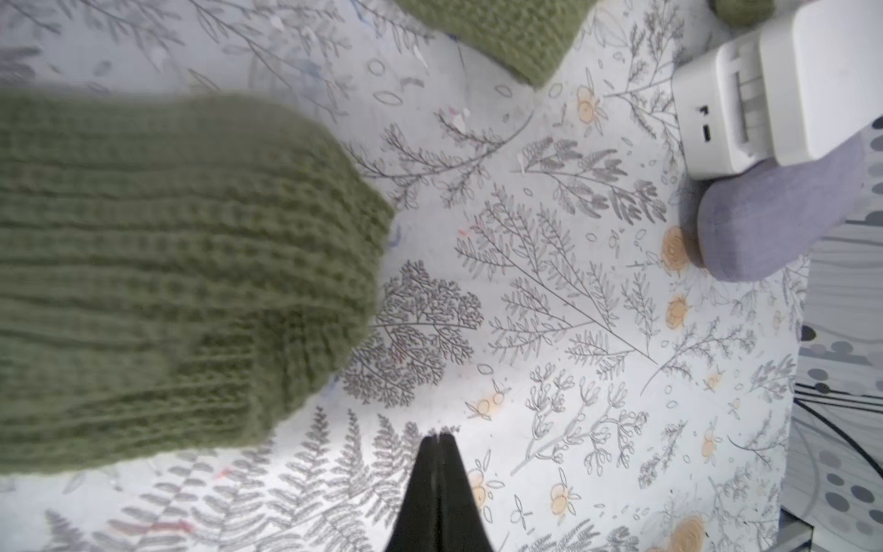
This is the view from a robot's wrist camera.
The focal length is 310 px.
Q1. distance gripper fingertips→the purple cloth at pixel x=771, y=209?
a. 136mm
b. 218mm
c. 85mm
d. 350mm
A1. b

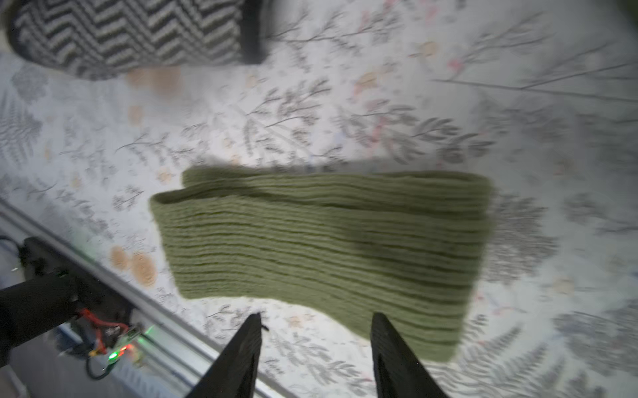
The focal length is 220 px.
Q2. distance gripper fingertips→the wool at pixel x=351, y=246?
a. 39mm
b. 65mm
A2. b

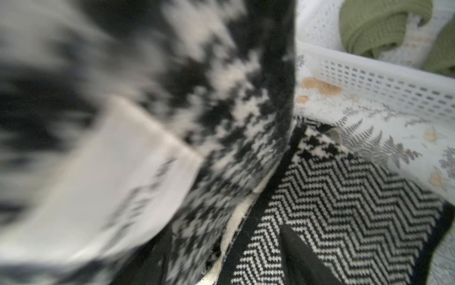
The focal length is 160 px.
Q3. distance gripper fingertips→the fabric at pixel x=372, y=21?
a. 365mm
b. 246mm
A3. a

